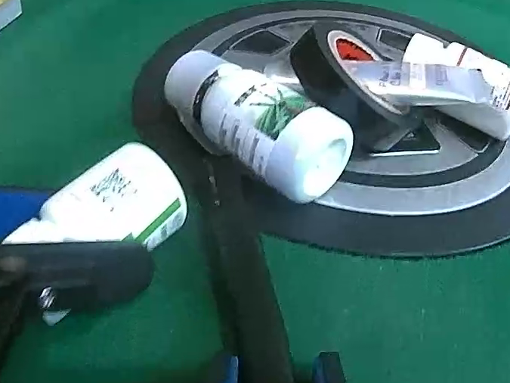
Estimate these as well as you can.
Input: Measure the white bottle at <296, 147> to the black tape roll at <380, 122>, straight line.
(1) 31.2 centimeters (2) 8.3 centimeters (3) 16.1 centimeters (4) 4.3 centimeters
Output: 4
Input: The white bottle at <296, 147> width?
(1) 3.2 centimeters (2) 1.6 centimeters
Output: 1
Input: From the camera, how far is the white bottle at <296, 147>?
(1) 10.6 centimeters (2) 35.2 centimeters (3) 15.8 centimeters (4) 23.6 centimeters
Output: 3
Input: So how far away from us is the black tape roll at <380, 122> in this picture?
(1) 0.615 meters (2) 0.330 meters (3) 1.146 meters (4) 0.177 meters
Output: 4
